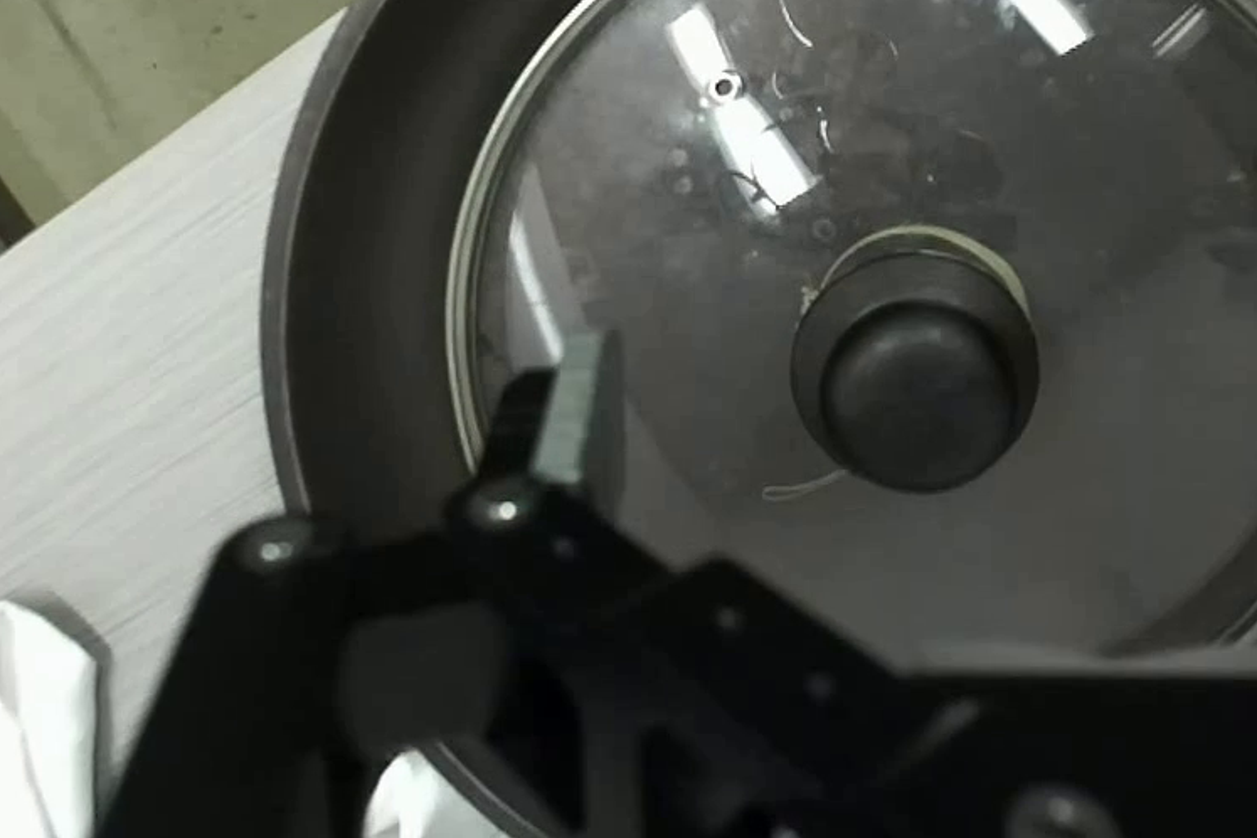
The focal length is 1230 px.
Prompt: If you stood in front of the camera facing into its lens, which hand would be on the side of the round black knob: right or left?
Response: left

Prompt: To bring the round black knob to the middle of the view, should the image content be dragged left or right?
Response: left

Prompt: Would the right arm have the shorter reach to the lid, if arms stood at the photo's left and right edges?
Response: yes

